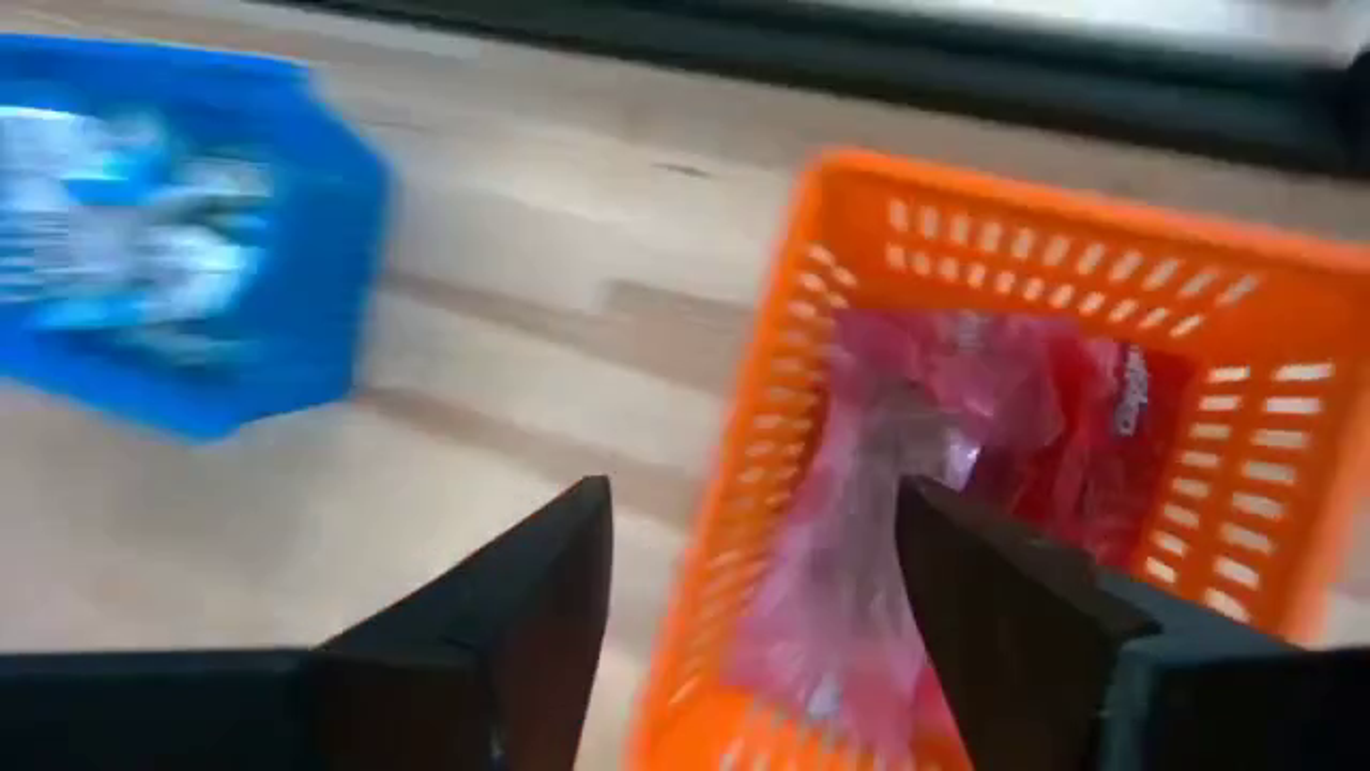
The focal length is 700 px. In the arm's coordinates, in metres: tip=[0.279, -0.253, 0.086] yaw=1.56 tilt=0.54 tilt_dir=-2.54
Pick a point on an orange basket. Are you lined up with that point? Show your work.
Orange basket: pixel (846, 238)
Spot straight below the gripper: (845, 476)
Gap right in the picture ~ 0.005 m
Gap up in the picture ~ 0.060 m
Picture right, in the arm's axes = (cos(yaw), sin(yaw)) = (cos(1.56), sin(1.56)) = (0.011, 1.000)
Picture up, in the arm's axes = (-sin(yaw), cos(yaw)) = (-1.000, 0.011)
Move = gap right * picture right + gap up * picture up = 0.005 * (0.011, 1.000) + 0.060 * (-1.000, 0.011) = (-0.060, 0.006) m
Goal = tip + move = (0.279, -0.253) + (-0.060, 0.006) = (0.219, -0.247) m
Length of the move = sqrt((-0.060)**2 + 0.006**2) = 0.060 m
Lined up (within 0.02 m)? 0.060 >= 0.02, so no
